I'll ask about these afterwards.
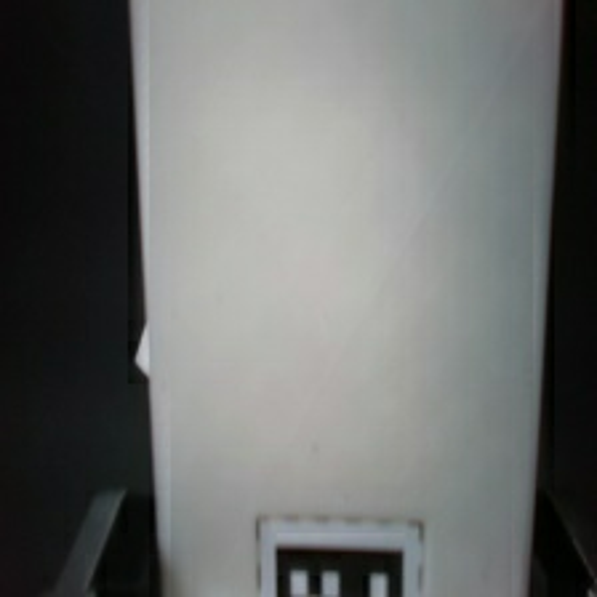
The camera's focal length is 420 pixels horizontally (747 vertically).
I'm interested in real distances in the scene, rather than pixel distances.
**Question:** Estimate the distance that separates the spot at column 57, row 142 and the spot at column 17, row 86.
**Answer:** Approx. 2.9 cm.

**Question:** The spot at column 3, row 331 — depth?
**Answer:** Approx. 26.2 cm.

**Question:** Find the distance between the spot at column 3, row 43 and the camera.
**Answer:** Approx. 23.7 cm.

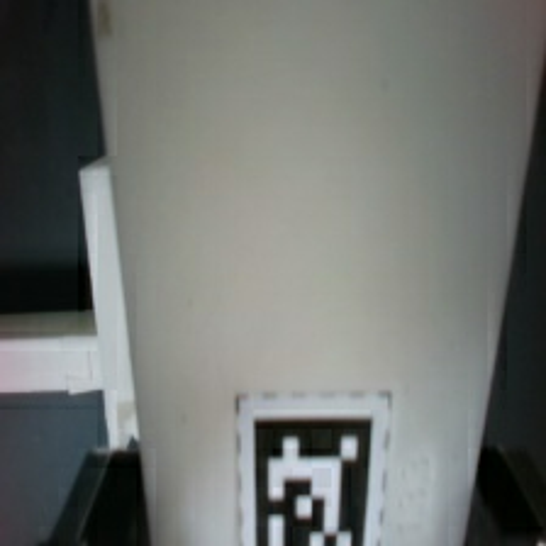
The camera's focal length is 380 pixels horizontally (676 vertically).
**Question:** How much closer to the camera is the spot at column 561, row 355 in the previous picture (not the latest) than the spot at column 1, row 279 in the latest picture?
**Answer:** 3.6 cm.

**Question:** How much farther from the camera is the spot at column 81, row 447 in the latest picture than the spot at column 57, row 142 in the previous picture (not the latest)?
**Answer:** 4.1 cm.

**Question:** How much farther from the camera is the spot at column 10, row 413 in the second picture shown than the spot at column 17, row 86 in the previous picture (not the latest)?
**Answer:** 3.8 cm.

